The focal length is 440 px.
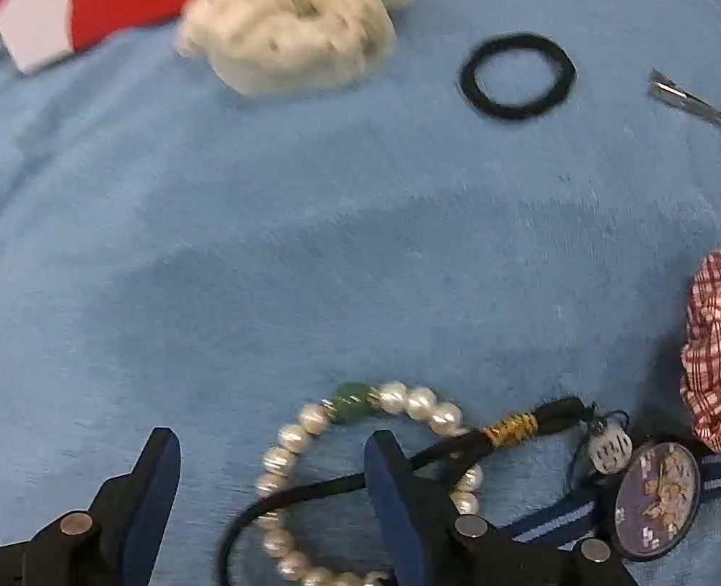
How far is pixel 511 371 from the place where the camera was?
0.403ft

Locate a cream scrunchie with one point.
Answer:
(300,23)

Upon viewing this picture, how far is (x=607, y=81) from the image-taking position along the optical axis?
0.539 feet

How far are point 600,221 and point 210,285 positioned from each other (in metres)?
0.138

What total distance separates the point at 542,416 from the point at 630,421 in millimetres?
37

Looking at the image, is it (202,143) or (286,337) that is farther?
(202,143)

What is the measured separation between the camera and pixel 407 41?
7.62 inches

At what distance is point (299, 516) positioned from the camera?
0.389ft

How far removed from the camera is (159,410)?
0.136 meters

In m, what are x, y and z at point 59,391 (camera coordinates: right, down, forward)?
(-0.119, 0.039, 0.143)

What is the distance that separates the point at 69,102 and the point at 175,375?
0.741 feet

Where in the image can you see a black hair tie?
(517, 77)

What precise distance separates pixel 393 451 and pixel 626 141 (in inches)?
5.90

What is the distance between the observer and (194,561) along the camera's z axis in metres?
0.115

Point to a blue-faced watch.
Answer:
(656, 500)

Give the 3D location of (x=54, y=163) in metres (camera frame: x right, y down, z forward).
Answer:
(-0.176, -0.082, 0.208)

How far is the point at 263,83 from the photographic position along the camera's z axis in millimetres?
187

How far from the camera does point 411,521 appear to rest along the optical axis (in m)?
0.077

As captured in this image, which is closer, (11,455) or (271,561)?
(271,561)

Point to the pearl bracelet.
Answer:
(350, 475)

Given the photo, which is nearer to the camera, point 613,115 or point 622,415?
point 622,415

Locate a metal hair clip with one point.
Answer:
(709, 113)
